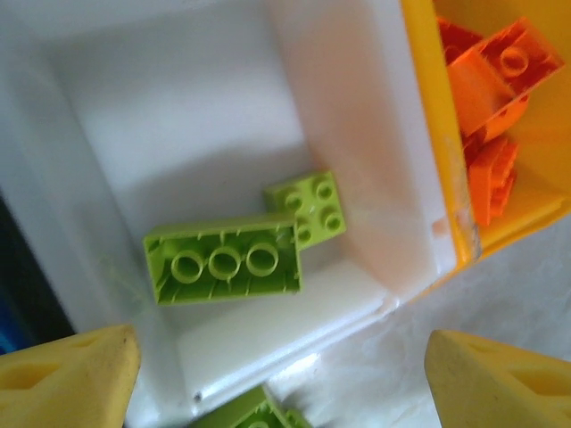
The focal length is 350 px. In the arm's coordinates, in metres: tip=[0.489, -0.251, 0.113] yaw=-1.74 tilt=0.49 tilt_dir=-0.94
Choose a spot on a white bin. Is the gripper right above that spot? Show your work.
White bin: pixel (357, 108)
Going straight down, the gripper lands at: (232, 281)
Error right in the image: about 0.043 m
Error up in the image: about 0.070 m
Image right, in the arm's axes = (cos(yaw), sin(yaw)) = (cos(-1.74), sin(-1.74)) = (-0.168, -0.986)
Image up, in the arm's axes = (-sin(yaw), cos(yaw)) = (0.986, -0.168)
Move = error right * image right + error up * image up = 0.043 * (-0.168, -0.986) + 0.070 * (0.986, -0.168) = (0.062, -0.054) m
Goal = tip + move = (0.489, -0.251) + (0.062, -0.054) = (0.551, -0.305) m
Length of the move = sqrt(0.062^2 + (-0.054)^2) = 0.082 m
Lined up (within 0.02 m)? 0.082 >= 0.02, so no
